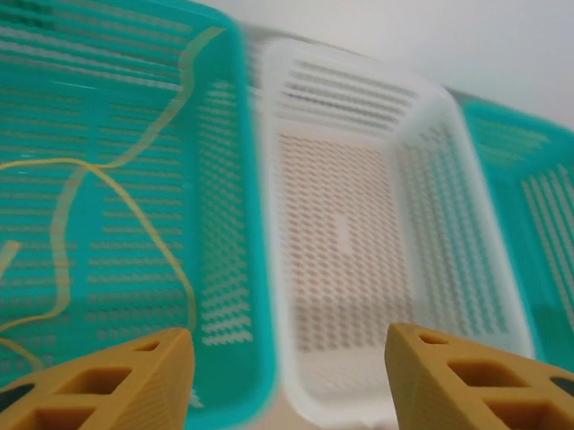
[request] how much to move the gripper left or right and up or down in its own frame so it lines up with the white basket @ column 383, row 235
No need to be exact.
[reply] 12 cm right / 15 cm down
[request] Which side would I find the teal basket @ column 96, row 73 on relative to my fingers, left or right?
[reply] Left
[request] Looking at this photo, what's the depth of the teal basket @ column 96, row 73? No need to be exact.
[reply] About 35 cm
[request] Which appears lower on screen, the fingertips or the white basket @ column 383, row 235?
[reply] The fingertips
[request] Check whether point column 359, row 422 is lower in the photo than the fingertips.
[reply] Yes
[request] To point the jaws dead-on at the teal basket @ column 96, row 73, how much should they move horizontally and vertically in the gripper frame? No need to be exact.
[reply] 19 cm left / 4 cm up
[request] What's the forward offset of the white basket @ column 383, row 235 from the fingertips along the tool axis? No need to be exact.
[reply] About 31 cm
